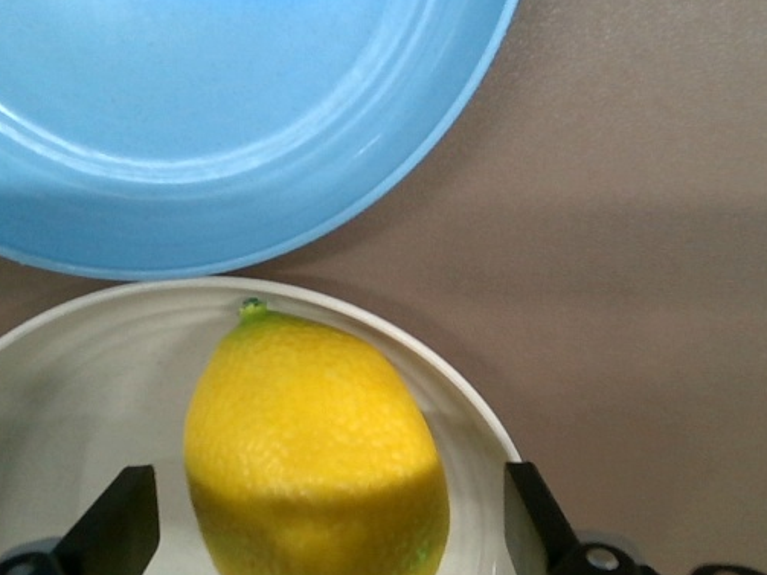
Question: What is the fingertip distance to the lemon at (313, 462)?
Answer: about 3.2 cm

